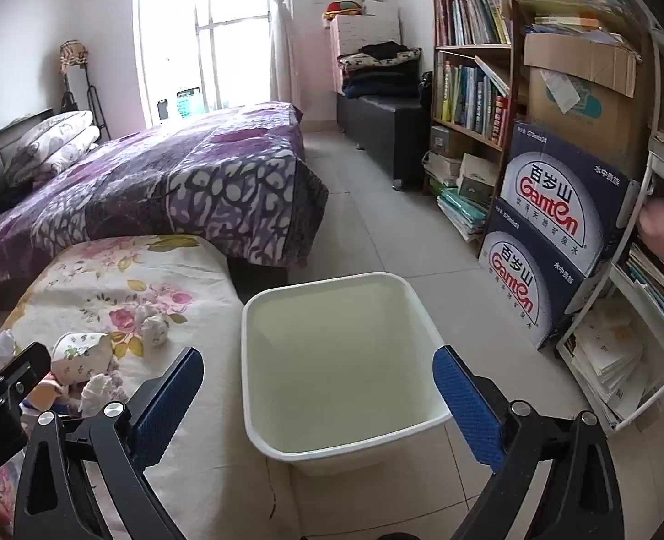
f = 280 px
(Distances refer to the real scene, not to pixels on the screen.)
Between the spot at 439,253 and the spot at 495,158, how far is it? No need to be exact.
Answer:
That's roughly 18 inches.
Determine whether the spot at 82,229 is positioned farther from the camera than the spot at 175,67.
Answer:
nope
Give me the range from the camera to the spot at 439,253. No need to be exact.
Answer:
It's about 35 inches away.
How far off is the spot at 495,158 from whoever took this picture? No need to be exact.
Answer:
It's about 35 inches away.
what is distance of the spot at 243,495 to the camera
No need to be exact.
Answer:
8 inches, roughly.
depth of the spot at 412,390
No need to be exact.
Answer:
It's roughly 15 inches from the lens.
